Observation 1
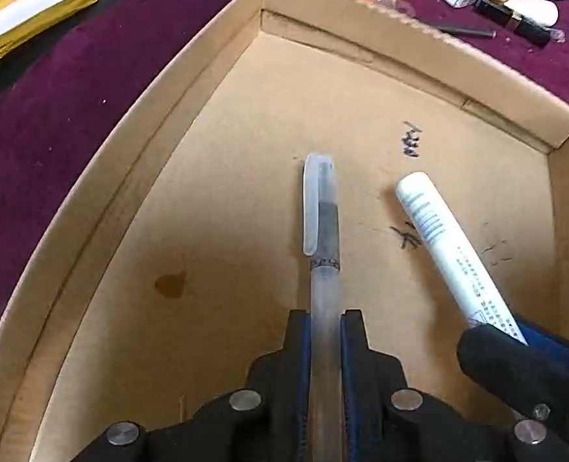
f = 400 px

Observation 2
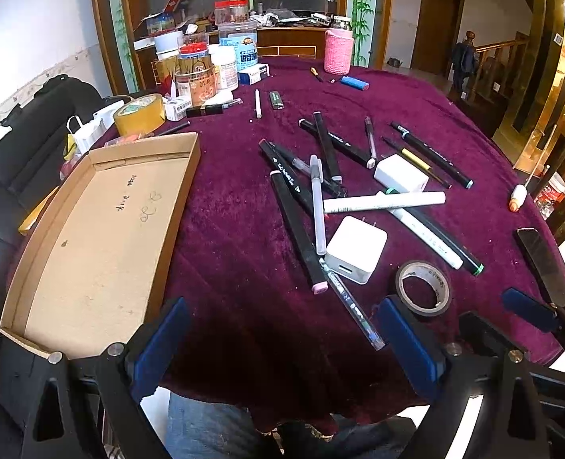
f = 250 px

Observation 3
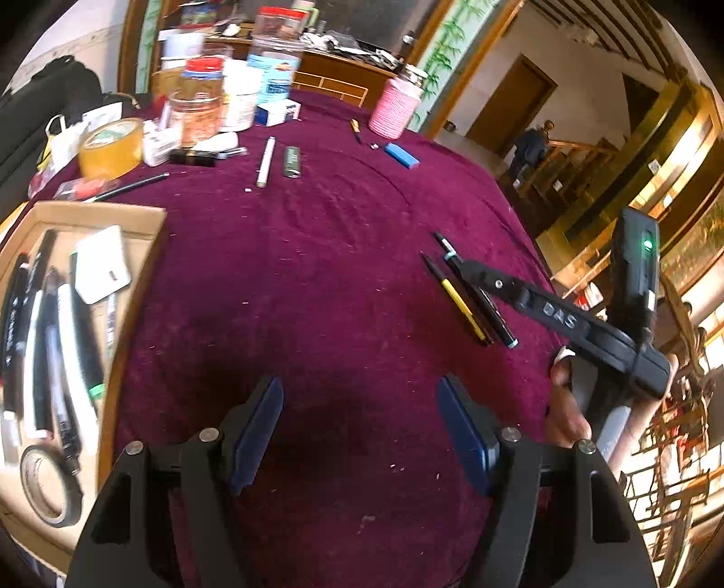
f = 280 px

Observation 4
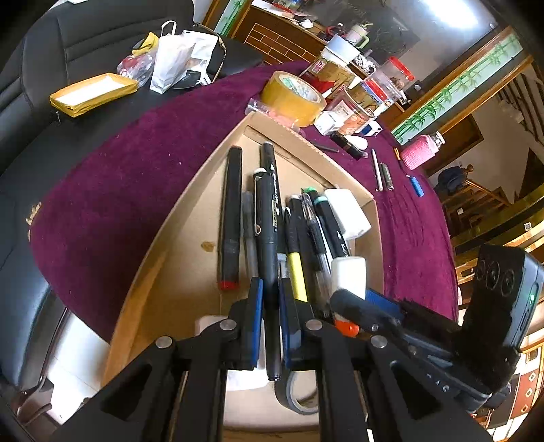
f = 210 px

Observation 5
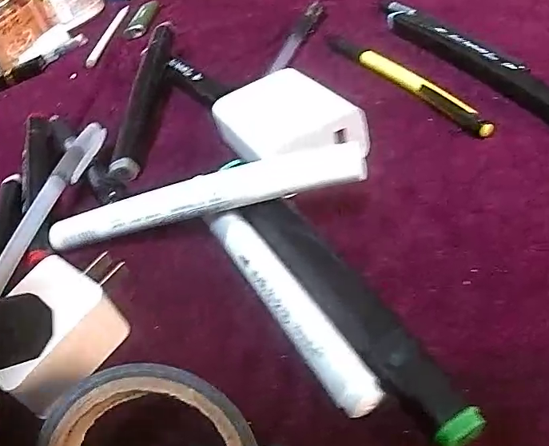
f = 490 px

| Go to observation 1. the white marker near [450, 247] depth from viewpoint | 140 mm. |
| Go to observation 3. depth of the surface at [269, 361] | 202 mm. |
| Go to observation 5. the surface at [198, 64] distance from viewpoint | 331 mm. |
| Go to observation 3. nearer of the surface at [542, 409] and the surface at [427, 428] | The surface at [427, 428]. |
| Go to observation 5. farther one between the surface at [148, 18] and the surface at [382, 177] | The surface at [148, 18]. |
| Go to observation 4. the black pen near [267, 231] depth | 143 mm. |
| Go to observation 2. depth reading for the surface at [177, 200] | 221 mm. |
